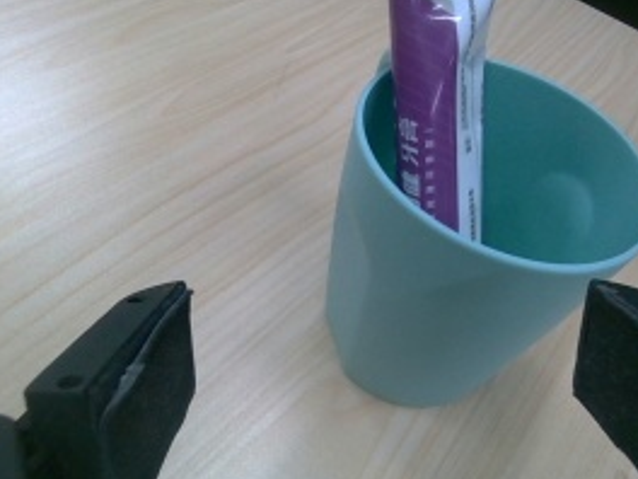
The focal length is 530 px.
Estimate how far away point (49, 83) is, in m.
0.27
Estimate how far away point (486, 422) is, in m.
0.21
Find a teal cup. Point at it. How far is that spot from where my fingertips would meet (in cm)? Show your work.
Where the fingertips would meet: pixel (378, 313), depth: about 11.4 cm
Teal cup: pixel (479, 260), depth: about 12.0 cm
Forward = object depth - fingertip depth = 12.0 - 11.4 = 0.6 cm
Right of the fingertips: about 2.4 cm
Down from the fingertips: about -1.2 cm
Distance = sqrt(forward^2 + right^2 + down^2) = sqrt(0.6^2 + 2.4^2 + (-1.2)^2) = 2.7 cm
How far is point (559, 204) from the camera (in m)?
0.18
